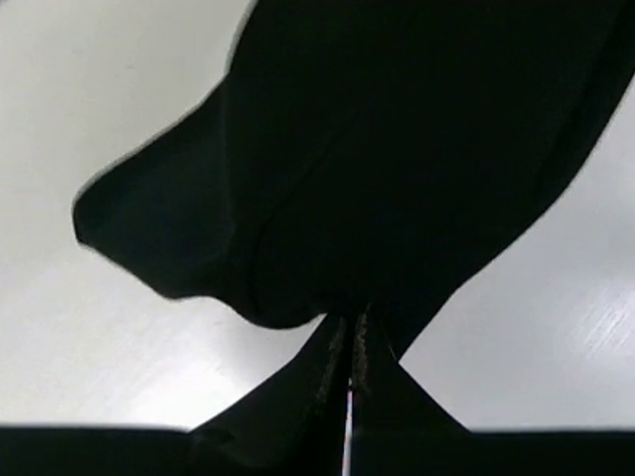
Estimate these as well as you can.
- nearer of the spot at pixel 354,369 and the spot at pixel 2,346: the spot at pixel 354,369
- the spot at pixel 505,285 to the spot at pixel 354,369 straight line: 41.4 cm
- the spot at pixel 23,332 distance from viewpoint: 47.3 cm
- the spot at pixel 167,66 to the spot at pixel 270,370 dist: 24.7 cm
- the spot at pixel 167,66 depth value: 50.2 cm
